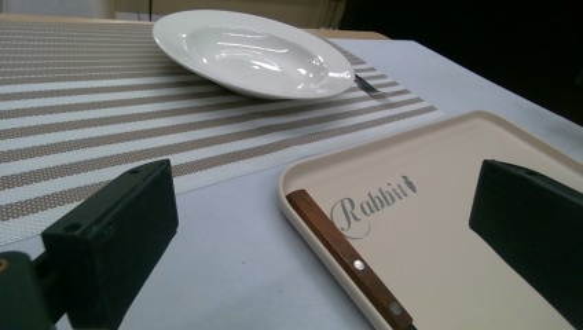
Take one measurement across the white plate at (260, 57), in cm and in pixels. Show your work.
Real size ≈ 20.3 cm
Edge pixels: (153, 30), (353, 80)
Size in pixels = √((353 − 153)² + (80 − 30)²) = 206 px
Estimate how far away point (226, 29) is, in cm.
36.5
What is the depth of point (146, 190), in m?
0.074
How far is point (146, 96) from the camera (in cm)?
25.8
